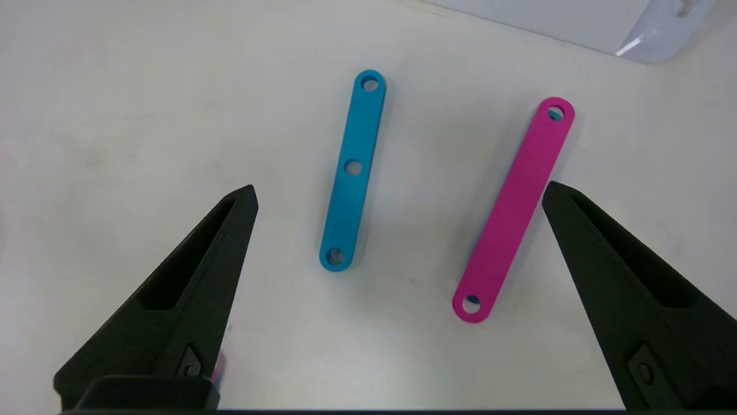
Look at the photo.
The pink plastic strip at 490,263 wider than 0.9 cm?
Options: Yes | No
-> Yes
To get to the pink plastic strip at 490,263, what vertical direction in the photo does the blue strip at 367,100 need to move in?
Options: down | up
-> down
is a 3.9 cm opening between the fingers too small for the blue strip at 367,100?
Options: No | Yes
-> No
